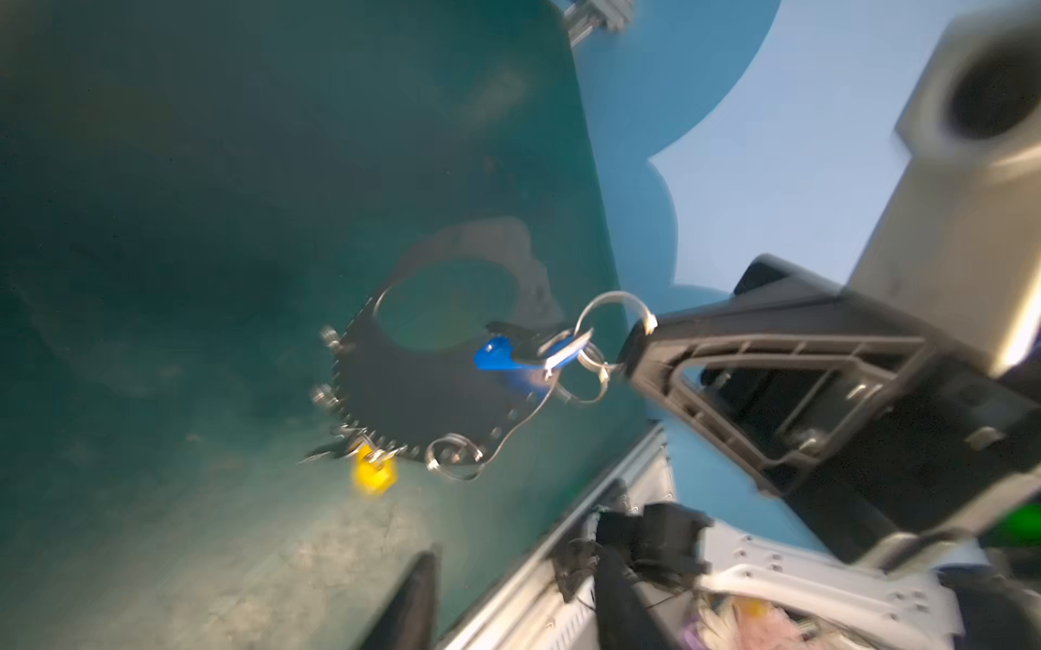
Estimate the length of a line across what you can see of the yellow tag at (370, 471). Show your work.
True size ≈ 3.5 cm
Edges: (356, 464), (394, 482)
Size in the image = sqrt((394 - 356)^2 + (482 - 464)^2) = 42 px
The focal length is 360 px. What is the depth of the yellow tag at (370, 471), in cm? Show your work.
Depth = focal length * true size / size in the image = 360 * 3.5 / 42 = 30.0 cm
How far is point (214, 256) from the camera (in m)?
0.233
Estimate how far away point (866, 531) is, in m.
0.113
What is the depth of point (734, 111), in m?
0.562
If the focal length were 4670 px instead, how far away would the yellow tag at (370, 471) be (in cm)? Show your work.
Depth = focal length * true size / size in the image = 4670 * 3.5 / 42 = 389.2 cm
